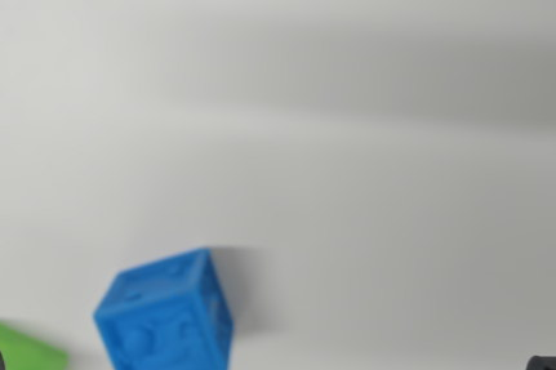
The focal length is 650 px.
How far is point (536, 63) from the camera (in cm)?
34.3
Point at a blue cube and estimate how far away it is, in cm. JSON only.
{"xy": [163, 317], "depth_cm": 32.2}
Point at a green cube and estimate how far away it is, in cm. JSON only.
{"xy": [34, 364], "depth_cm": 36.5}
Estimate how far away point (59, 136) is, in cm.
34.9
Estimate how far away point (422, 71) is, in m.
0.343
